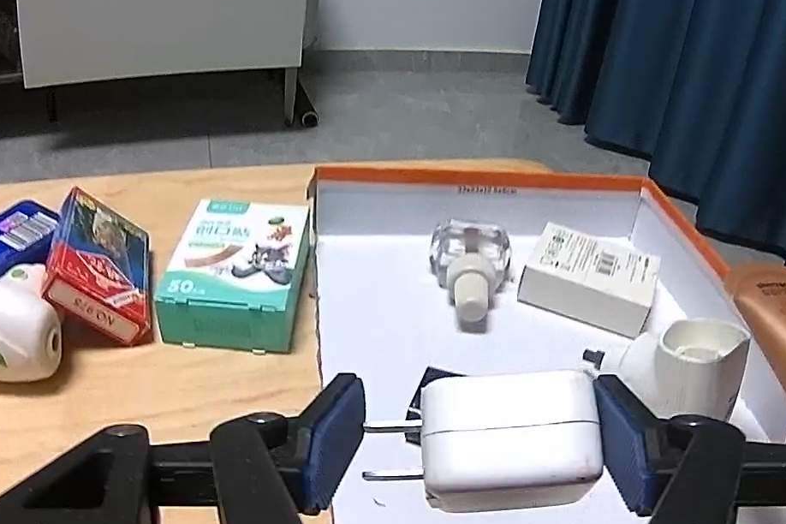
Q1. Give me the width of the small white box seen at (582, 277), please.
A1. 7.3 cm

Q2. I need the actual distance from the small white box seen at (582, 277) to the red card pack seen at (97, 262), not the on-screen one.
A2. 26.3 cm

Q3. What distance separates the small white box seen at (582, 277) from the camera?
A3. 35.5 cm

